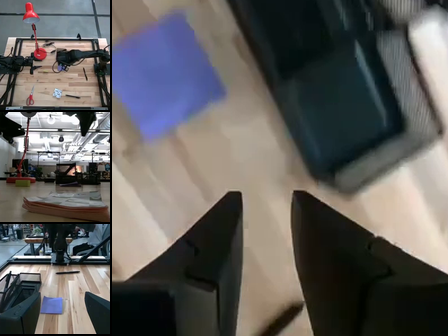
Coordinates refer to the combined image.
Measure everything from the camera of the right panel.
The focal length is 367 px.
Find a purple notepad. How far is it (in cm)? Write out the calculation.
Position in the image: (161, 74)
Endpoints: (136, 32), (188, 117)
Size in the image = sqrt((188 - 136)^2 + (117 - 32)^2) = 100 px
True size ≈ 7.6 cm
Depth = focal length * true size / size in the image = 367 * 7.6 / 100 = 27.9 cm
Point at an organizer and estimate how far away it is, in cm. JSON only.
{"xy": [338, 47], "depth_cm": 31.4}
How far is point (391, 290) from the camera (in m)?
0.05
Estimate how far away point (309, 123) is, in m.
0.32
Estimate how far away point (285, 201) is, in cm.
33.0
